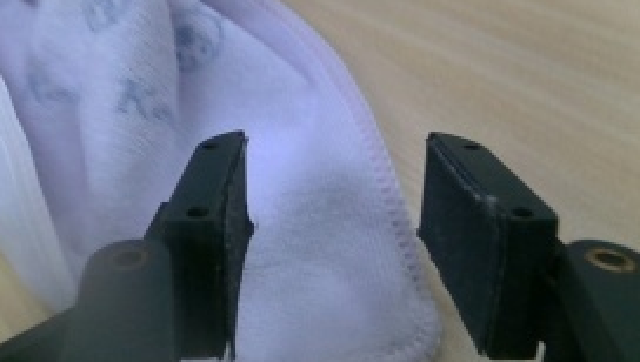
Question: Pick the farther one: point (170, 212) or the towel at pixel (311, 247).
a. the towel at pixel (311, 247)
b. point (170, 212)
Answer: a

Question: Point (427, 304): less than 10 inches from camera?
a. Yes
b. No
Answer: a

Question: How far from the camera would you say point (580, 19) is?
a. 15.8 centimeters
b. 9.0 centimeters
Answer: a

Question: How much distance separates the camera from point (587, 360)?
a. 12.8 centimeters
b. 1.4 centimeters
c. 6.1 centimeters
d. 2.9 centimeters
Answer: c

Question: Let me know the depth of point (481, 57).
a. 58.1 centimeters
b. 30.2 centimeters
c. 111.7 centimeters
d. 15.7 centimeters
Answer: d

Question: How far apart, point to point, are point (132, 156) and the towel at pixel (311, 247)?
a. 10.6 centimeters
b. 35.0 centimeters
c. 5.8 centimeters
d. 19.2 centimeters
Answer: c

